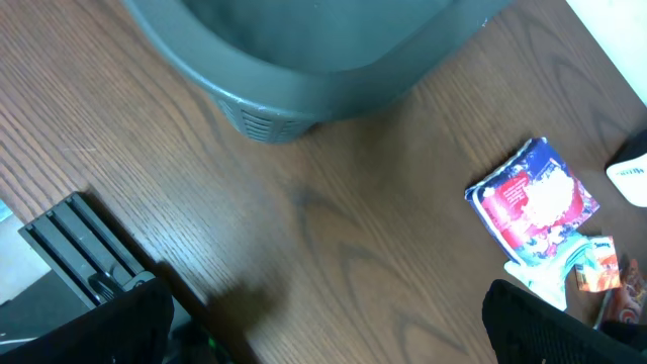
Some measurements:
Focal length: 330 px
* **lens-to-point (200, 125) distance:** 38.7cm
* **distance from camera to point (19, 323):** 31.9cm
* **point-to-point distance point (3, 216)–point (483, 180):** 54.9cm
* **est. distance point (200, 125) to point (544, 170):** 43.1cm
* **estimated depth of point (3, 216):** 33.3cm
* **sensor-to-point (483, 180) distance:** 43.2cm
